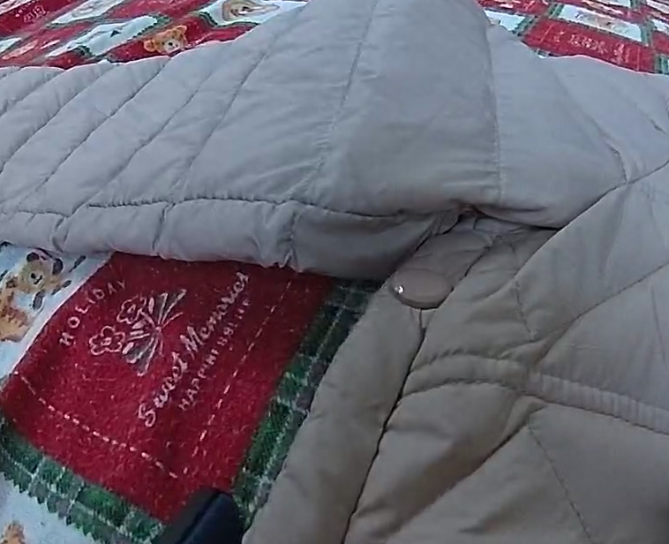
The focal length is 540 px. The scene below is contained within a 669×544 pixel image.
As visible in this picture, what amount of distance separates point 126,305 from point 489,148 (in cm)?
11.5

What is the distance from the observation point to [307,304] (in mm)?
141

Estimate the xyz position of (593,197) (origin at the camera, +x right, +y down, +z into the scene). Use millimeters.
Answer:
(77, -24, 148)

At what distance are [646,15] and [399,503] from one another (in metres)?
0.52

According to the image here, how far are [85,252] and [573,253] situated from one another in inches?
5.48

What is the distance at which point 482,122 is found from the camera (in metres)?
0.17

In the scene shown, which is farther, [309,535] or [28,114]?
[28,114]

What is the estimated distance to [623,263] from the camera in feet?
0.41

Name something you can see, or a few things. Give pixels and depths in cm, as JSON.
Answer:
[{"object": "sleeve", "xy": [369, 124], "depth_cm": 15.3}, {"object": "bed", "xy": [43, 364], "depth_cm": 12.6}]

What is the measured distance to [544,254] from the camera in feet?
0.42

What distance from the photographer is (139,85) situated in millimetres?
205

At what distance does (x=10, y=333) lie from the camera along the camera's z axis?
13.6 cm

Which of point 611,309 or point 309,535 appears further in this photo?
point 611,309

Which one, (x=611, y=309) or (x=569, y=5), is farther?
(x=569, y=5)

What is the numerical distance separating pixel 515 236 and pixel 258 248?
70 mm

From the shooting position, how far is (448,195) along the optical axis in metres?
0.14

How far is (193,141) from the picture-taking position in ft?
0.54

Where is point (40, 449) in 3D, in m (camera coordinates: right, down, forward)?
(-0.072, 0.038, 0.108)
